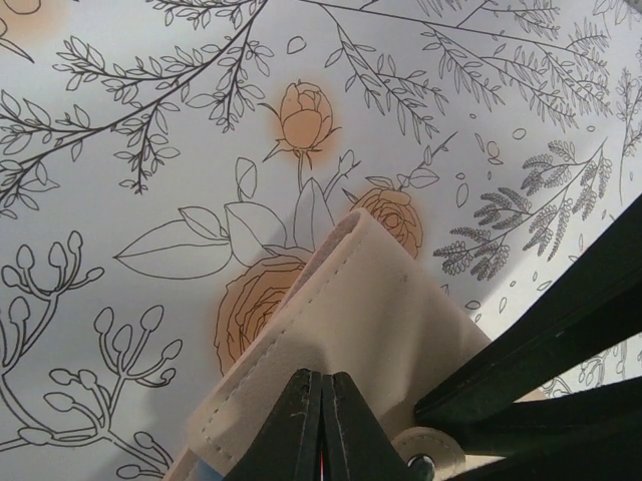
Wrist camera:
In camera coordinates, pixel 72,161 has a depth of 9cm.
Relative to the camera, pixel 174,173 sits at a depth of 10cm.
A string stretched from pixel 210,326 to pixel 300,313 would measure 2cm.
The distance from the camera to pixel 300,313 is 10cm.
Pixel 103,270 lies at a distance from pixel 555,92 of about 17cm.
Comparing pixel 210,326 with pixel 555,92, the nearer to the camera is pixel 210,326.
